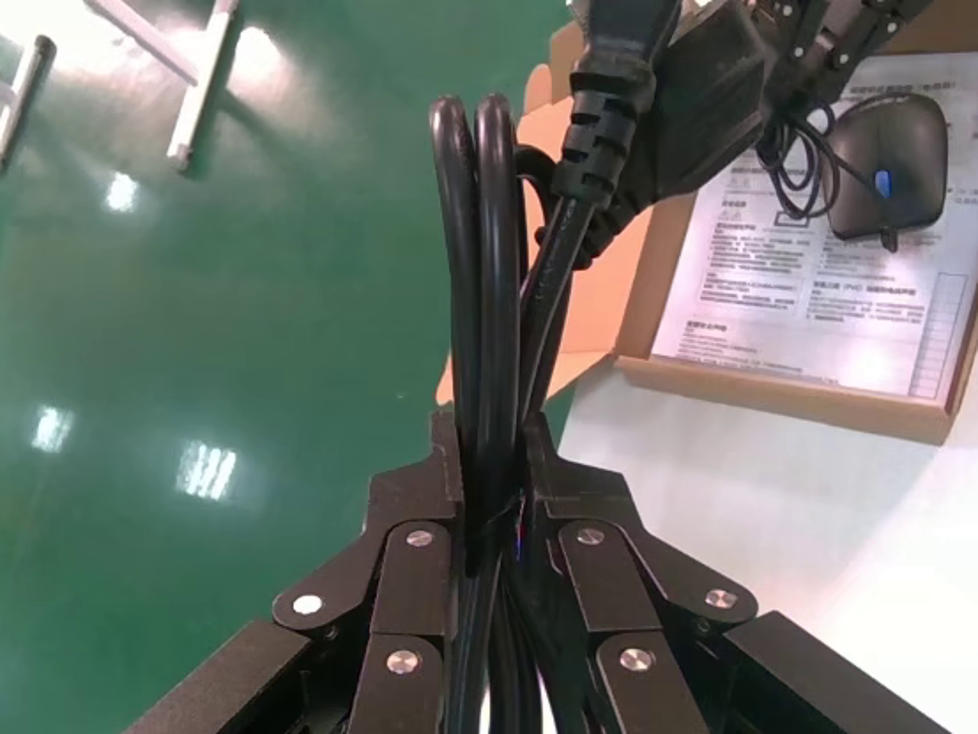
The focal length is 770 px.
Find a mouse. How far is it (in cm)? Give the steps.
Pixel: (888, 137)
Edges: (888, 94), (888, 248)
Size in pixels = 248 - 94 = 154 px
Actual size ≈ 8.6 cm
Distance from the camera = focal length × actual size / size in pixels = 770 × 8.6 / 154 = 43.0 cm
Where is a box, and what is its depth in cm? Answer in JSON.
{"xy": [623, 287], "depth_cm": 45.8}
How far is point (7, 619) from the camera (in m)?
0.74
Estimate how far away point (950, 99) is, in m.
0.43
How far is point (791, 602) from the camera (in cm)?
41.3
